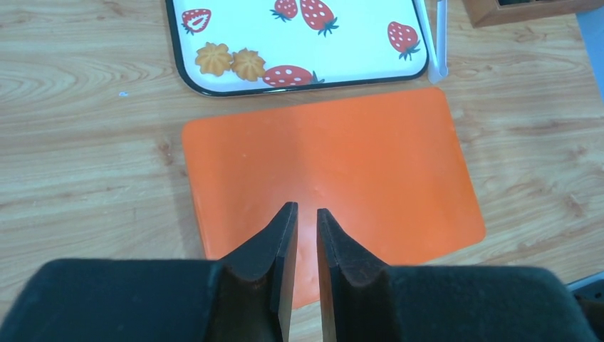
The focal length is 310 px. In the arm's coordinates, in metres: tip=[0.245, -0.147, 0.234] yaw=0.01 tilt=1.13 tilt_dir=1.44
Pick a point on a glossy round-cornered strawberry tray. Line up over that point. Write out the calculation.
Glossy round-cornered strawberry tray: pixel (267, 45)
Where the gripper would land: (254, 232)
Gap right in the image: about 0.000 m
Gap up in the image: about 0.238 m
Image right, in the arm's axes = (cos(yaw), sin(yaw)) = (cos(0.01), sin(0.01)) = (1.000, 0.010)
Image up, in the arm's axes = (-sin(yaw), cos(yaw)) = (-0.010, 1.000)
Move = gap right * image right + gap up * image up = 0.000 * (1.000, 0.010) + 0.238 * (-0.010, 1.000) = (-0.002, 0.238) m
Goal = tip + move = (0.245, -0.147) + (-0.002, 0.238) = (0.243, 0.091) m
Distance to move = sqrt((-0.002)^2 + 0.238^2) = 0.238 m
Lined up before the move (within 0.02 m)? 0.238 >= 0.02, so no
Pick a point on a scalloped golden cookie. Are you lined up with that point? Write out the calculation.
Scalloped golden cookie: pixel (214, 58)
Where the gripper would land: (254, 232)
Gap right in the image: about -0.063 m
Gap up in the image: about 0.207 m
Image right, in the arm's axes = (cos(yaw), sin(yaw)) = (cos(0.01), sin(0.01)) = (1.000, 0.010)
Image up, in the arm's axes = (-sin(yaw), cos(yaw)) = (-0.010, 1.000)
Move = gap right * image right + gap up * image up = -0.063 * (1.000, 0.010) + 0.207 * (-0.010, 1.000) = (-0.065, 0.206) m
Goal = tip + move = (0.245, -0.147) + (-0.065, 0.206) = (0.180, 0.059) m
Distance to move = sqrt((-0.065)^2 + 0.206^2) = 0.216 m
Lined up (within 0.02 m)? 0.216 >= 0.02, so no
